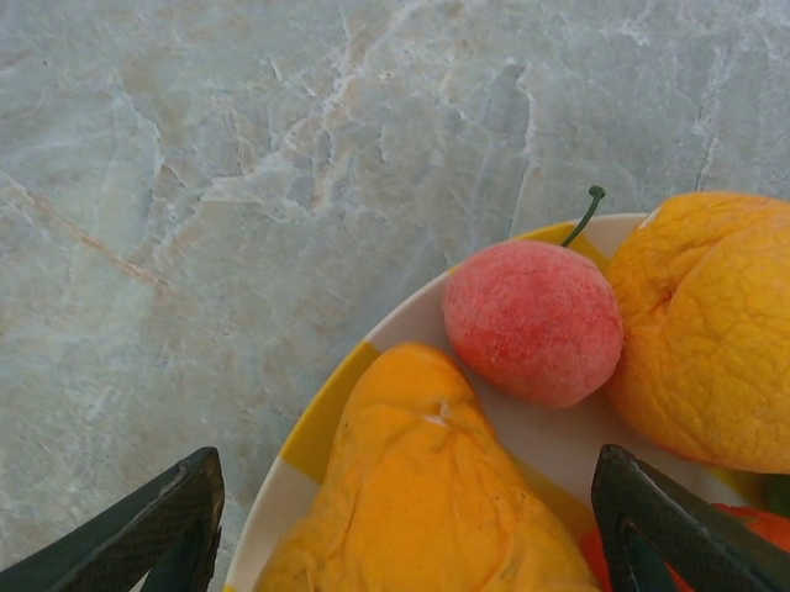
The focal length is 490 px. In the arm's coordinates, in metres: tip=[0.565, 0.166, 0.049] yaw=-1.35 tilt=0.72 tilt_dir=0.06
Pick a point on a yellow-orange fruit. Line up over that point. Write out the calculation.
Yellow-orange fruit: pixel (426, 493)
Where the gripper would land: (409, 472)
Gap right in the picture ≈ 0.002 m
Gap up in the picture ≈ -0.002 m
Picture right, in the arm's axes = (cos(yaw), sin(yaw)) = (cos(-1.35), sin(-1.35)) = (0.219, -0.976)
Picture up, in the arm's axes = (-sin(yaw), cos(yaw)) = (0.976, 0.219)
Move = gap right * picture right + gap up * picture up = 0.002 * (0.219, -0.976) + (-0.002) * (0.976, 0.219) = (-0.002, -0.002) m
New position = tip + move = (0.565, 0.166) + (-0.002, -0.002) = (0.563, 0.164) m
Length of the move = sqrt((-0.002)^2 + (-0.002)^2) = 0.003 m
Lined up already (within 0.02 m)? 0.003 < 0.02, so yes
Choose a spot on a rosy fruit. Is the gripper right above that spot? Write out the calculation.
Rosy fruit: pixel (533, 321)
Where the gripper would land: (409, 472)
Gap right in the picture ≈ 0.025 m
Gap up in the picture ≈ 0.030 m
Picture right, in the arm's axes = (cos(yaw), sin(yaw)) = (cos(-1.35), sin(-1.35)) = (0.219, -0.976)
Picture up, in the arm's axes = (-sin(yaw), cos(yaw)) = (0.976, 0.219)
Move = gap right * picture right + gap up * picture up = 0.025 * (0.219, -0.976) + 0.030 * (0.976, 0.219) = (0.035, -0.018) m
New position = tip + move = (0.565, 0.166) + (0.035, -0.018) = (0.600, 0.148) m
Length of the move = sqrt(0.035^2 + (-0.018)^2) = 0.039 m
Lined up (within 0.02 m)? 0.039 >= 0.02, so no
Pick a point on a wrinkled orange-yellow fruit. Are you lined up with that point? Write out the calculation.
Wrinkled orange-yellow fruit: pixel (704, 333)
Where the gripper would land: (409, 472)
Gap right in the picture ≈ 0.056 m
Gap up in the picture ≈ 0.026 m
Picture right, in the arm's axes = (cos(yaw), sin(yaw)) = (cos(-1.35), sin(-1.35)) = (0.219, -0.976)
Picture up, in the arm's axes = (-sin(yaw), cos(yaw)) = (0.976, 0.219)
Move = gap right * picture right + gap up * picture up = 0.056 * (0.219, -0.976) + 0.026 * (0.976, 0.219) = (0.038, -0.049) m
New position = tip + move = (0.565, 0.166) + (0.038, -0.049) = (0.603, 0.117) m
Length of the move = sqrt(0.038^2 + (-0.049)^2) = 0.062 m
Lined up (within 0.02 m)? 0.062 >= 0.02, so no
